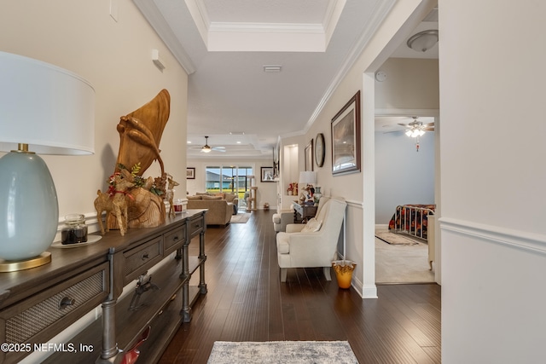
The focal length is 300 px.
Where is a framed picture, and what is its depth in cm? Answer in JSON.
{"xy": [346, 138], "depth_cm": 300.7}
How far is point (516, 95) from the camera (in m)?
1.273
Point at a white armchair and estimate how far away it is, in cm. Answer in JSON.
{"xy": [312, 239], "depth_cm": 284.9}
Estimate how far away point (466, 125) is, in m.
1.484
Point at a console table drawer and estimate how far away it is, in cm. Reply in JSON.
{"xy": [142, 257], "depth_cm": 154.7}
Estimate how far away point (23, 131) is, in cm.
102.4
